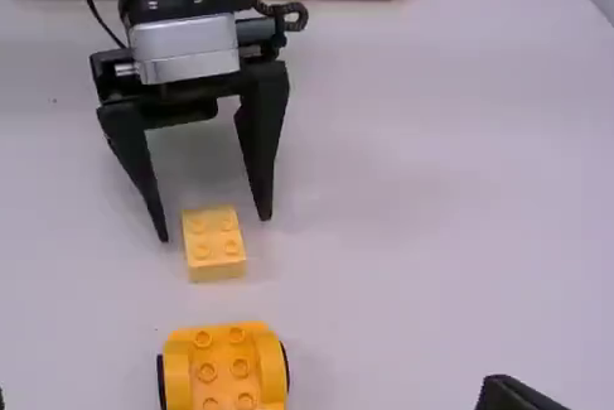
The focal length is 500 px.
- To reach the block at column 211, row 232 from the image centre, should the gripper move towards or away from the image's right edge?
- away from
- Suppose two grippers wait at opposite side edges of the image. Which one, right or left, has the longer reach to the block at column 211, row 232?
- right
